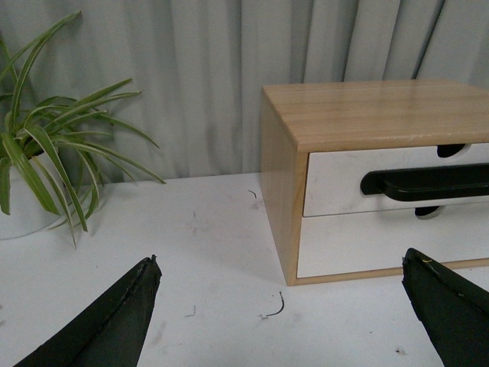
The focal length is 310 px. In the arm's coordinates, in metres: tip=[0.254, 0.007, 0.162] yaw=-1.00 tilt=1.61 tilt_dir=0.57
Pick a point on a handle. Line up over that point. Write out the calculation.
Handle: at (467, 180)
Where the gripper would land: below the picture
Error right in the picture ≈ 0.227 m
Error up in the picture ≈ 0.199 m
Picture right, in the arm's axes = (cos(yaw), sin(yaw)) = (cos(-1.00), sin(-1.00)) = (0.540, -0.841)
Picture up, in the arm's axes = (-sin(yaw), cos(yaw)) = (0.841, 0.540)
Move = error right × picture right + error up × picture up = 0.227 × (0.540, -0.841) + 0.199 × (0.841, 0.540) = (0.290, -0.083) m
Target = tip + move = (0.254, 0.007) + (0.290, -0.083) = (0.544, -0.076) m
Length of the move = √(0.290² + (-0.083)²) = 0.302 m
Lined up to begin with (within 0.02 m)? 0.302 ≥ 0.02, so no
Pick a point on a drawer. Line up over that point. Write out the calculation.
Drawer: at (335, 172)
Where the gripper would land: below the picture
Error right in the picture ≈ 0.089 m
Error up in the picture ≈ 0.207 m
Picture right, in the arm's axes = (cos(yaw), sin(yaw)) = (cos(-1.00), sin(-1.00)) = (0.540, -0.841)
Picture up, in the arm's axes = (-sin(yaw), cos(yaw)) = (0.841, 0.540)
Move = error right × picture right + error up × picture up = 0.089 × (0.540, -0.841) + 0.207 × (0.841, 0.540) = (0.222, 0.037) m
Target = tip + move = (0.254, 0.007) + (0.222, 0.037) = (0.476, 0.044) m
Length of the move = √(0.222² + 0.037²) = 0.225 m
Lined up to begin with (within 0.02 m)? 0.225 ≥ 0.02, so no
